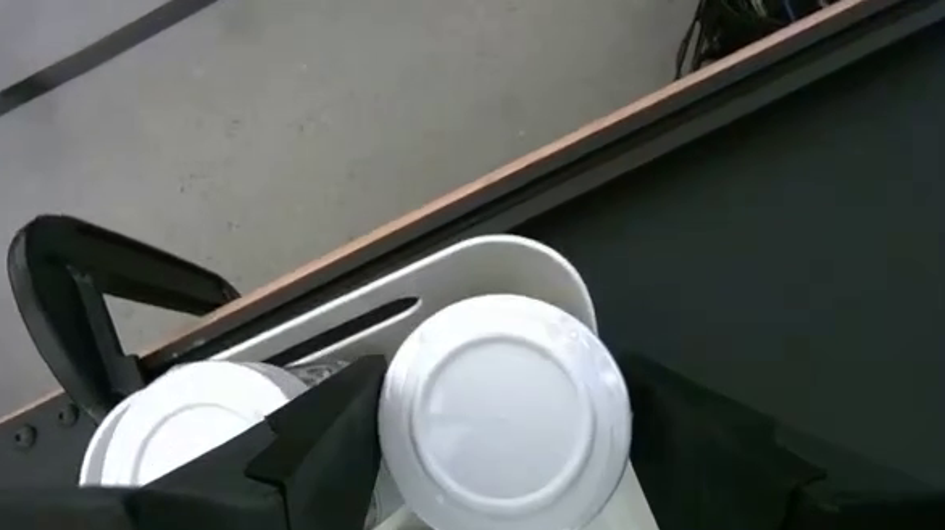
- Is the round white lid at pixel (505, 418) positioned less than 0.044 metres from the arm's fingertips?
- yes
